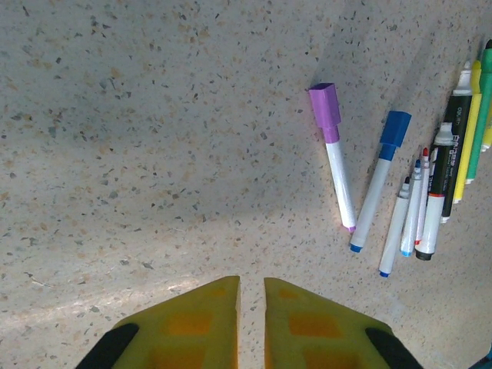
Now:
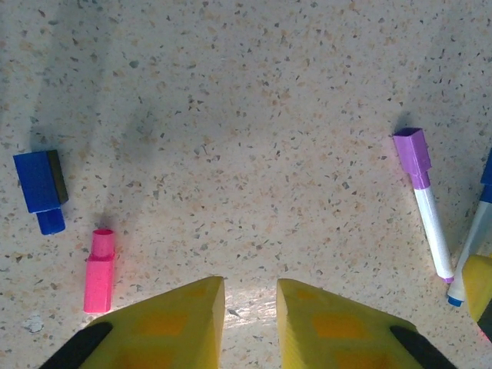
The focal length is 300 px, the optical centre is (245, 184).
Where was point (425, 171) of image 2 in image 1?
[336, 125]
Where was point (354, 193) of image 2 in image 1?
[272, 144]
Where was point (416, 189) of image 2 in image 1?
[327, 143]
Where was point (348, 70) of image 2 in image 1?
[268, 16]
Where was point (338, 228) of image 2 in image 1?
[256, 179]
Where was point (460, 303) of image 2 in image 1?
[359, 249]
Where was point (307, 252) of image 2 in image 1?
[226, 202]
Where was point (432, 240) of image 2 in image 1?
[340, 193]
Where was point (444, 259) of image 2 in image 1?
[350, 212]
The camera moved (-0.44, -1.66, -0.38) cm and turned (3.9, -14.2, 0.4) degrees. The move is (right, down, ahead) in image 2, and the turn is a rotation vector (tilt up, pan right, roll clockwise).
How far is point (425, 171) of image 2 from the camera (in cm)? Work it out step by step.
Match in image 1: (336, 125)
Lens distortion: small
With the camera's turn undone = (336, 125) rotated by (-3.9, 14.2, -0.4) degrees = (424, 140)
Parallax in y = 140 − 171 = -31 px
Pixels from centre = 140 − 184 = -44 px
Depth = (focal length × move down − pixels from centre × move ahead) ÷ parallax = (300 × (-1.66) − (-44) × (-0.38)) ÷ (-31) = (-498 − 16.72) ÷ (-31) = -514.72 ÷ (-31) = 16.6 cm
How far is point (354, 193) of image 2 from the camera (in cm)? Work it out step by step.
Match in image 1: (272, 144)
Lens distortion: small
With the camera's turn undone = (272, 144) rotated by (-3.9, 14.2, -0.4) degrees = (350, 163)
Parallax in y = 163 − 193 = -30 px
Pixels from centre = 163 − 184 = -21 px
Depth = (focal length × move down − pixels from centre × move ahead) ÷ parallax = (300 × (-1.66) − (-21) × (-0.38)) ÷ (-30) = (-498 − 7.98) ÷ (-30) = -505.98 ÷ (-30) = 16.9 cm
